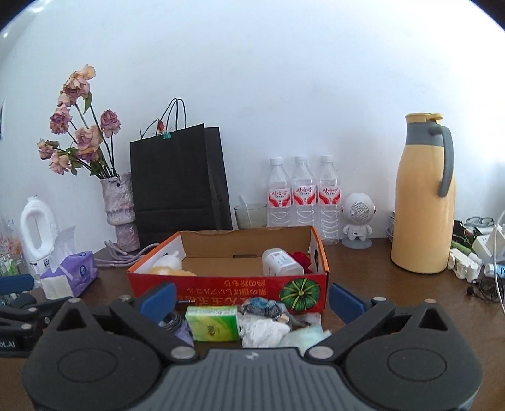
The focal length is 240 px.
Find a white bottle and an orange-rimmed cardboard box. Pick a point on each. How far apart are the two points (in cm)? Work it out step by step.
White bottle: at (279, 184), depth ≈ 56.6 cm
Orange-rimmed cardboard box: at (225, 260), depth ≈ 55.2 cm
Offset in the image plane ≈ 22.5 cm
Depth offset = 56.6 - 55.2 = 1.4 cm
Straight-line distance = sqrt(offset in the image plane^2 + depth offset^2) = sqrt(22.5^2 + 1.4^2) = 22.5 cm
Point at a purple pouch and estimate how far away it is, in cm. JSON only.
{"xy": [78, 270], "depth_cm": 40.8}
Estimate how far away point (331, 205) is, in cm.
54.5
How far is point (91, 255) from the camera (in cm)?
47.7
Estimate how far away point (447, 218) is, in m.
0.33
